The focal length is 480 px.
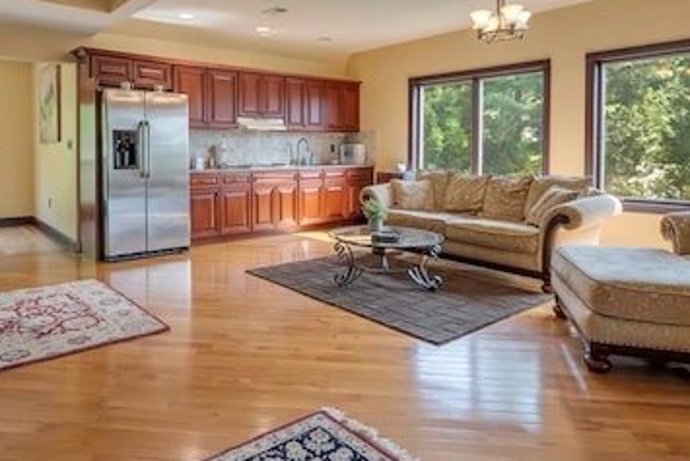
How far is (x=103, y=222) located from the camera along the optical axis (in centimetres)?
452

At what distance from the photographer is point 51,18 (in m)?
3.86

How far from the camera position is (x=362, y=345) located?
9.67ft

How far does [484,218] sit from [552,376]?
97.9 inches

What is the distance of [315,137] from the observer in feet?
23.7

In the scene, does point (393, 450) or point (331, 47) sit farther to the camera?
point (331, 47)

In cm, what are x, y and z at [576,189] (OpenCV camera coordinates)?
(201, -41, 456)

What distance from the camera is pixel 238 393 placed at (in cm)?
231

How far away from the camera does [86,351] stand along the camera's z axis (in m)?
2.64

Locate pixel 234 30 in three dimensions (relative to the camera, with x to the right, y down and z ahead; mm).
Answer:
(-1371, -2456, 5407)

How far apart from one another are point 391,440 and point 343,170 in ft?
16.9

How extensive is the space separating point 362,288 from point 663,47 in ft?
11.4

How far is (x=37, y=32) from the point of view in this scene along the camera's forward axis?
4.20 m

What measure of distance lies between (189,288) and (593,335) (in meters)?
2.78

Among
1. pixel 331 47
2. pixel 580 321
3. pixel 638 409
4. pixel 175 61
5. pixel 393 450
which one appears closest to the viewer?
pixel 393 450

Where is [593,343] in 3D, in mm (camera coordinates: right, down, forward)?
(1255, 550, 2787)

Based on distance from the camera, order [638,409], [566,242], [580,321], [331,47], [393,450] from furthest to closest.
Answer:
1. [331,47]
2. [566,242]
3. [580,321]
4. [638,409]
5. [393,450]

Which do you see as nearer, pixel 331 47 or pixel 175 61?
pixel 175 61

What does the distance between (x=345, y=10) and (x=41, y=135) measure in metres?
4.40

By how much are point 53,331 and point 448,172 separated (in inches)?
168

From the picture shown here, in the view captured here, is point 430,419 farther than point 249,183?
No

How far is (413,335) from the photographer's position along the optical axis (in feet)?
10.3

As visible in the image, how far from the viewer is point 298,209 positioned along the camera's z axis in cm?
648
